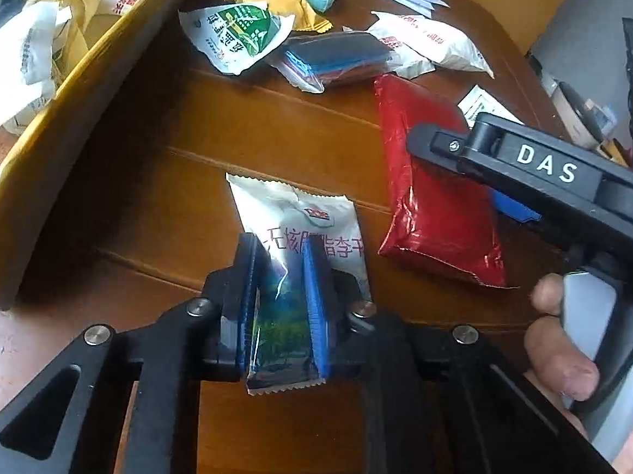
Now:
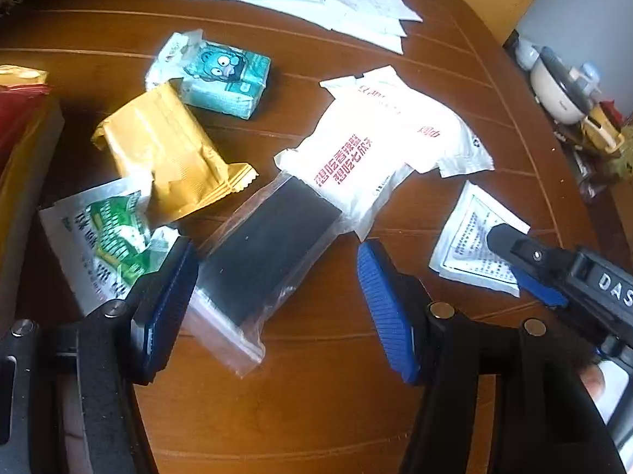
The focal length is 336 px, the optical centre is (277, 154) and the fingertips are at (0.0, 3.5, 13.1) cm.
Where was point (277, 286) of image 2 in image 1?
[340, 66]
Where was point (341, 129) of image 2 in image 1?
[384, 33]
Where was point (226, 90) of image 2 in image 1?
out of view
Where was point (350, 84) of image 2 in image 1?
[391, 16]
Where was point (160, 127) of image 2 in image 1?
out of view
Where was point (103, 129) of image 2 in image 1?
out of view
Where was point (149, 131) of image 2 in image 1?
out of view
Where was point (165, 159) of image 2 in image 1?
[276, 1]
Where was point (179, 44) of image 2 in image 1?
out of view
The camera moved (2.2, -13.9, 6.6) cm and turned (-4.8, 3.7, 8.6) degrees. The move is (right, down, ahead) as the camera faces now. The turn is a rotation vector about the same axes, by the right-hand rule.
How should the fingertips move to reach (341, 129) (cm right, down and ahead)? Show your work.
Same point in image 1: (384, 33)
Lens distortion: too large to triangulate
Depth ≈ 22.5 cm
Right of the camera = (x - centre x) × depth / focal length = (341 - 277) × 22.5 / 336 = 4.3 cm
Down from the camera = (y - centre y) × depth / focal length = (129 - 154) × 22.5 / 336 = -1.7 cm
Offset = (right, down, depth) - fingertips = (4.3, -1.7, 22.5) - (0.0, 3.5, 13.1) = (4.3, -5.2, 9.4) cm
Between the fingers? no
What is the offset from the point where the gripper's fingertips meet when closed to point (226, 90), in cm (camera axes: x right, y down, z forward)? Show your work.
Same point in image 1: out of view, so can't triangulate
Depth ≈ 20.6 cm
Right of the camera = (x - centre x) × depth / focal length = (226 - 277) × 20.6 / 336 = -3.1 cm
Down from the camera = (y - centre y) × depth / focal length = (90 - 154) × 20.6 / 336 = -3.9 cm
Offset = (right, down, depth) - fingertips = (-3.1, -3.9, 20.6) - (0.0, 3.5, 13.1) = (-3.1, -7.4, 7.5) cm
Between the fingers? no
